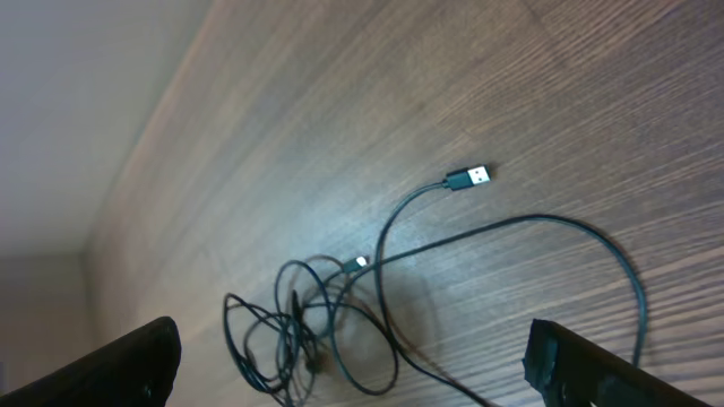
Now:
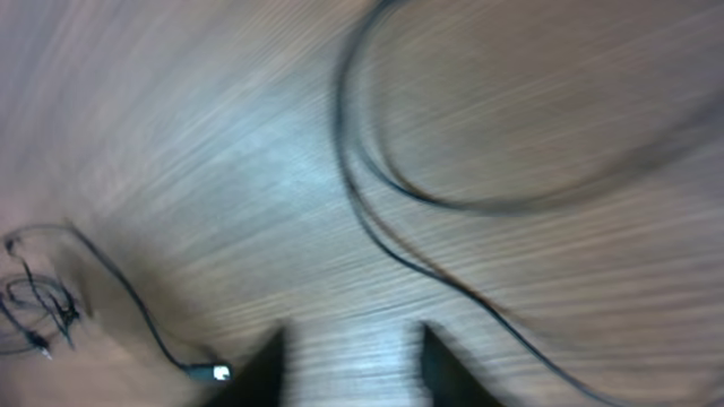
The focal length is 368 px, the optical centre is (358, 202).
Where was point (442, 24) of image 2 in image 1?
[519, 163]
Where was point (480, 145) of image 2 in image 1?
[556, 249]
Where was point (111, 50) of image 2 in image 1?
[276, 180]
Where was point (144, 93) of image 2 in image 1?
[294, 209]
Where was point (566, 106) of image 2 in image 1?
[623, 220]
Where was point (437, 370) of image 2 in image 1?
on the gripper
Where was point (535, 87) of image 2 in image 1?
[596, 206]
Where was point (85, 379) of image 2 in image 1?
out of view
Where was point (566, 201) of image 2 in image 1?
[637, 296]
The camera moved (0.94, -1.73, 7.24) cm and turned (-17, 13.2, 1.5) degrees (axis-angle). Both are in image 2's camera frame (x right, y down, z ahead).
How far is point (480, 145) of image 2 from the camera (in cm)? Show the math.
Match in image 1: (556, 249)
Lens distortion: small
Without the rotation = (556, 249) rotated by (17, -13.2, -1.5) degrees = (458, 135)
Shift in x = 458 - 480 = -22 px
Pixels from centre = 458 - 358 = 100 px
Depth = (focal length * move right - pixels from centre * move ahead) / shift = (368 * 0.94 - 100 * 7.24) / (-22) = (345.92 - 724) / (-22) = -378.08 / (-22) = 17.2 cm
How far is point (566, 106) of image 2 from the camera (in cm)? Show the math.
Match in image 1: (623, 220)
Lens distortion: small
Without the rotation = (623, 220) rotated by (17, -13.2, -1.5) degrees = (515, 108)
Shift in x = 515 - 566 = -51 px
Pixels from centre = 515 - 358 = 157 px
Depth = (focal length * move right - pixels from centre * move ahead) / shift = (368 * 0.94 - 157 * 7.24) / (-51) = (345.92 - 1136.68) / (-51) = -790.76 / (-51) = 15.5 cm
